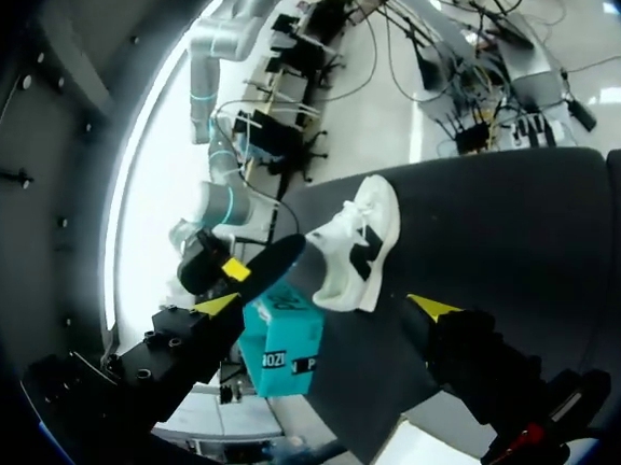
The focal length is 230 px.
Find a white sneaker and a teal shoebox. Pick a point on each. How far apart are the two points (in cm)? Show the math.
White sneaker: at (356, 241), depth ≈ 42.1 cm
Teal shoebox: at (284, 324), depth ≈ 51.3 cm
Gap across the image ≈ 27.6 cm
Depth gap = 51.3 - 42.1 = 9.2 cm
Total distance = sqrt(gap across the image^2 + depth gap^2) = sqrt(27.6^2 + 9.2^2) = 29.1 cm
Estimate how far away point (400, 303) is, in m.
0.38
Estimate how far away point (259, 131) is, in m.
2.24
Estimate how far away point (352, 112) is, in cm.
228.6
